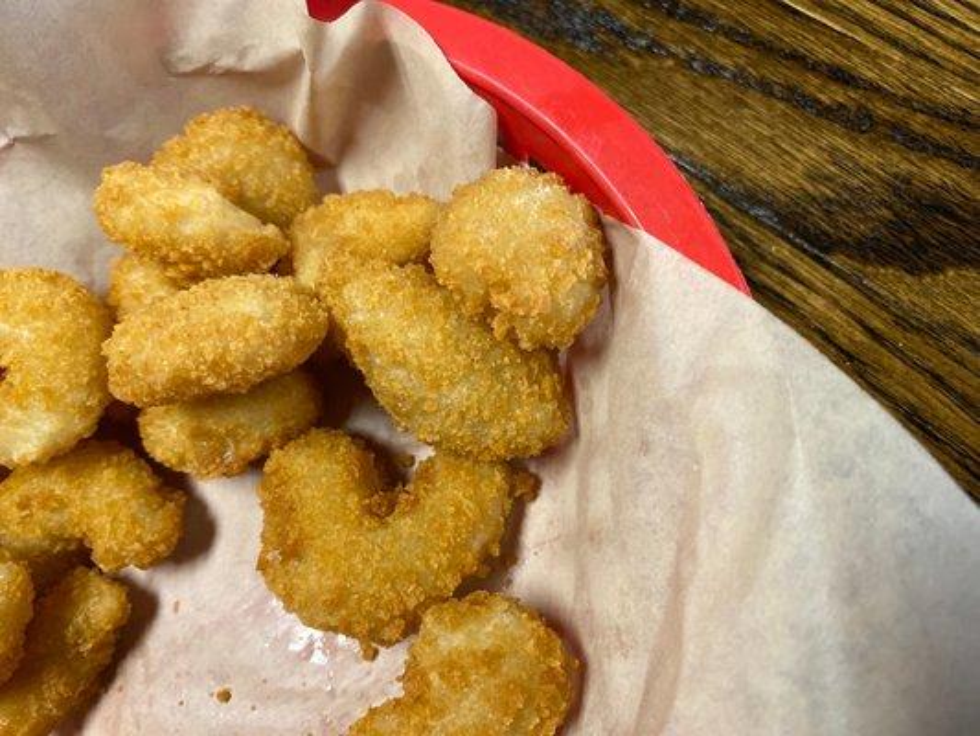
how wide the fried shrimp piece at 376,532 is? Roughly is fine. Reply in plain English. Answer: That'd be about 35 mm.
